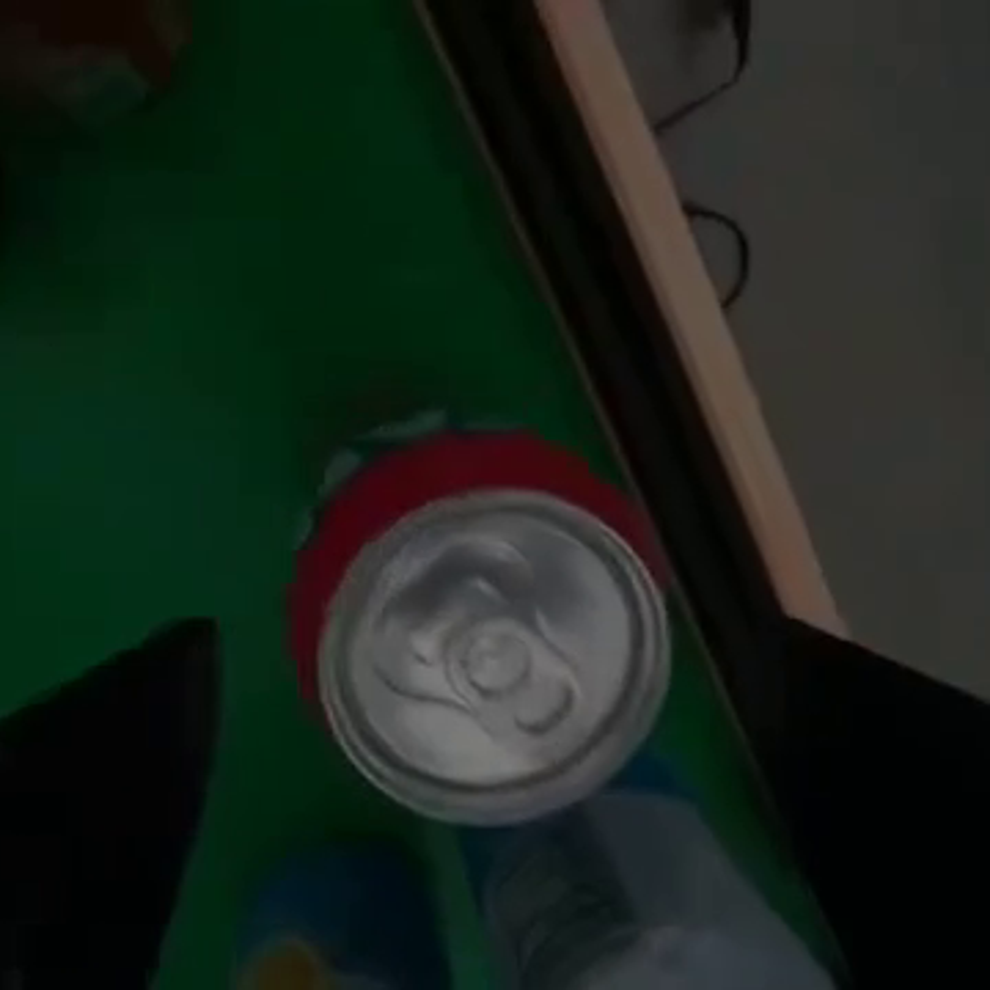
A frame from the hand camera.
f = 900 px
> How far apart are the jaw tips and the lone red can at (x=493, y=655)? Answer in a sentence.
I estimate 3.2 cm.
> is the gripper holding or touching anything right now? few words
nothing, jaws are open
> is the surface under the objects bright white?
No, the surface is green.
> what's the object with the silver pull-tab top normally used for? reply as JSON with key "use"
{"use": "holding a drink"}
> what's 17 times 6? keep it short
102
